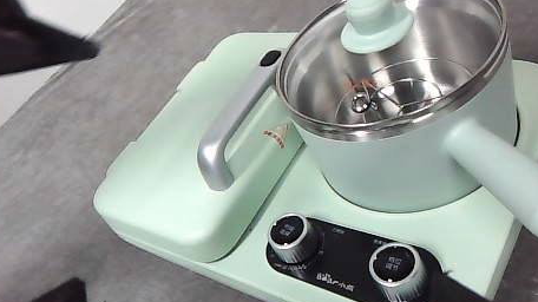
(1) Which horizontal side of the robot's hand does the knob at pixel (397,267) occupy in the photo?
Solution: Right
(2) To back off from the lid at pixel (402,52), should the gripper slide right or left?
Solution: Left
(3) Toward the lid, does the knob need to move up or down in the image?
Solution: Up
